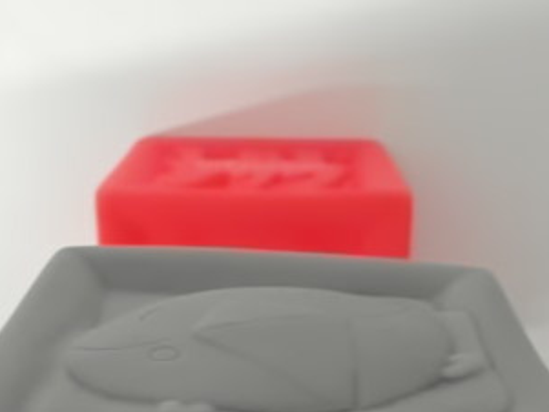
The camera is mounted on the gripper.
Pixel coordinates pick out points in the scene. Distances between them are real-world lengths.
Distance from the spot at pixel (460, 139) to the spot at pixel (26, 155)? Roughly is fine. About 4 inches.
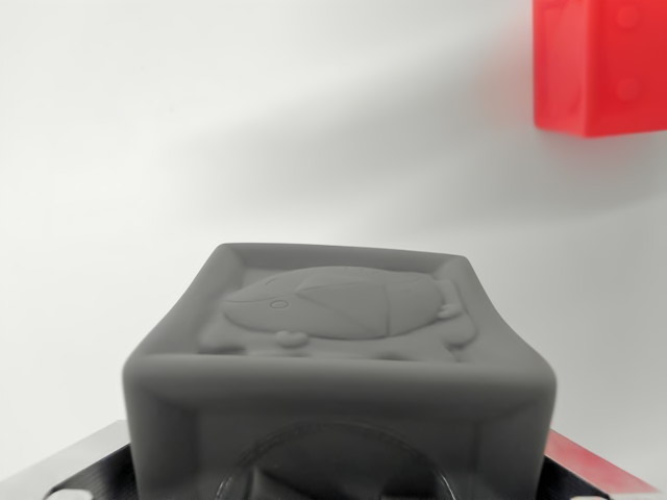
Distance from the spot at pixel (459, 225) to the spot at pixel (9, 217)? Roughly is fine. About 8 inches.
